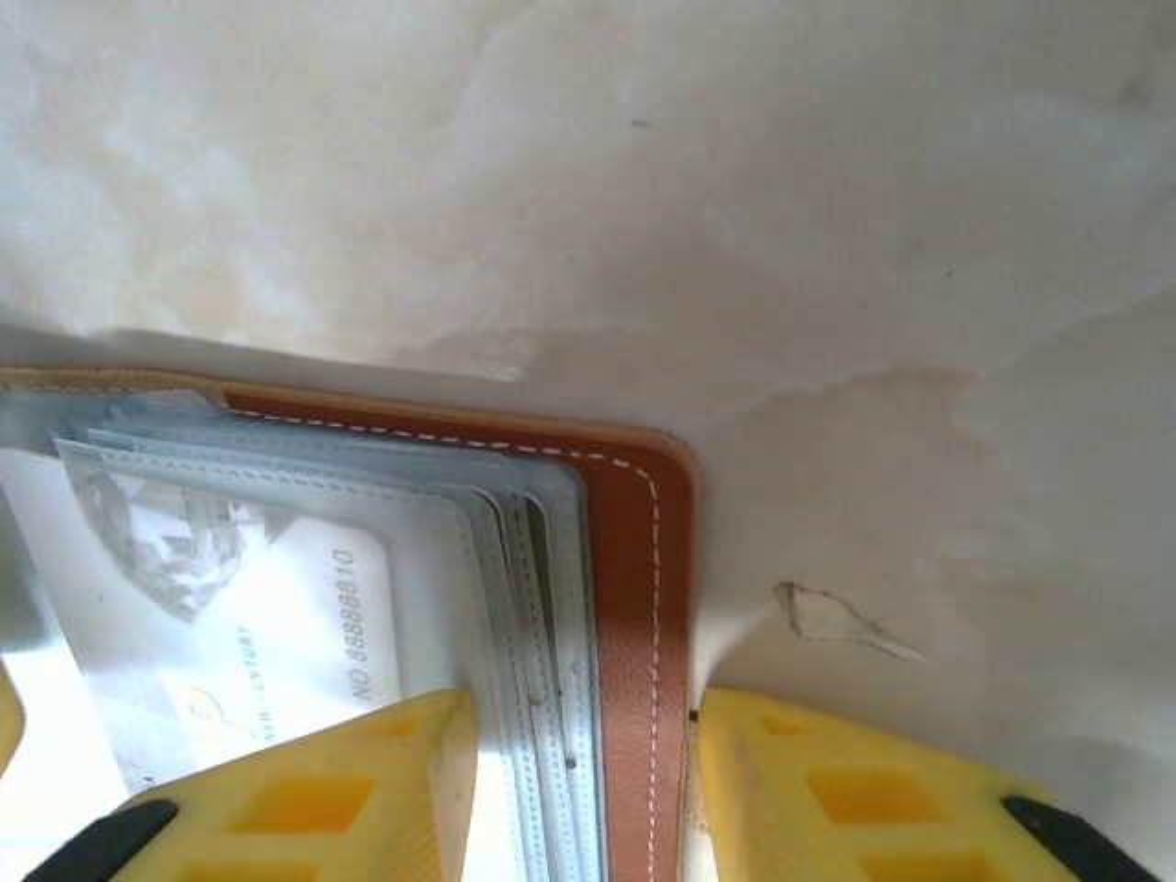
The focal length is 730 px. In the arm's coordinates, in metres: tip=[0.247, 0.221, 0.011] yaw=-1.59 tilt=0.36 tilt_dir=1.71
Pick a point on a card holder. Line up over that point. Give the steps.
Card holder: pixel (634, 473)
Where the gripper would land: (593, 722)
Offset right in the image ≈ 0.004 m
Offset up in the image ≈ 0.038 m
Image right, in the arm's axes = (cos(yaw), sin(yaw)) = (cos(-1.59), sin(-1.59)) = (-0.019, -1.000)
Image up, in the arm's axes = (-sin(yaw), cos(yaw)) = (1.000, -0.019)
Move = offset right × image right + offset up × image up = 0.004 × (-0.019, -1.000) + 0.038 × (1.000, -0.019) = (0.038, -0.005) m
Goal = tip + move = (0.247, 0.221) + (0.038, -0.005) = (0.285, 0.216) m
Distance to move = √(0.038² + (-0.005)²) = 0.038 m
Lined up to begin with (within 0.02 m)? 0.038 ≥ 0.02, so no
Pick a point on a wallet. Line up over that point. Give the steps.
Wallet: pixel (581, 506)
Where the gripper would land: (593, 722)
Offset right in the image ≈ -0.001 m
Offset up in the image ≈ 0.034 m
Image right, in the arm's axes = (cos(yaw), sin(yaw)) = (cos(-1.59), sin(-1.59)) = (-0.019, -1.000)
Image up, in the arm's axes = (-sin(yaw), cos(yaw)) = (1.000, -0.019)
Move = offset right × image right + offset up × image up = -0.001 × (-0.019, -1.000) + 0.034 × (1.000, -0.019) = (0.034, 0.000) m
Goal = tip + move = (0.247, 0.221) + (0.034, 0.000) = (0.281, 0.221) m
Distance to move = √(0.034² + 0.000²) = 0.034 m
Lined up to begin with (within 0.02 m)? 0.034 ≥ 0.02, so no
